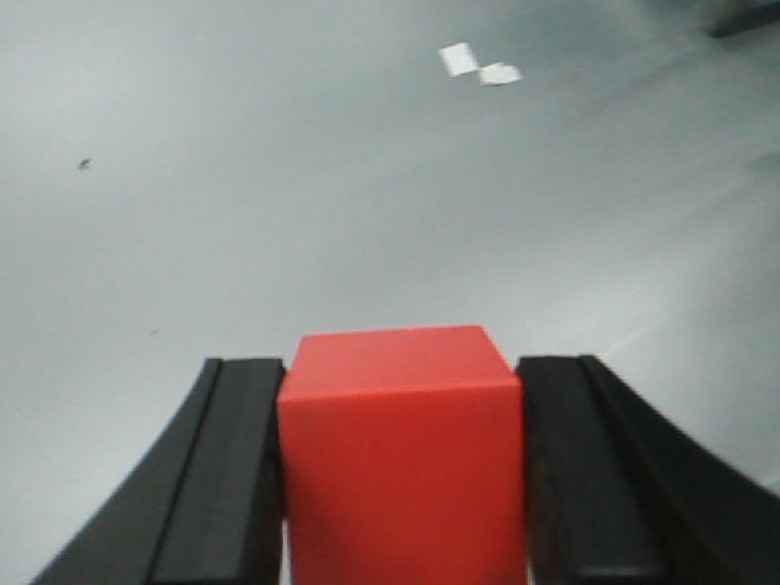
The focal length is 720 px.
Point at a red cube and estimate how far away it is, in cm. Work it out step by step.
Location: (403, 435)
Edge pixels: (283, 460), (522, 455)
Apparent size = sqrt((522 - 283)^2 + (460 - 455)^2) = 239 px
Physical size: about 3.6 cm
Depth = focal length * physical size / apparent size = 720 * 3.6 / 239 = 10.8 cm
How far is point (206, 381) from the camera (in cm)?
11.3
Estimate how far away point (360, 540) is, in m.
0.113
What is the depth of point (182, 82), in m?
1.428
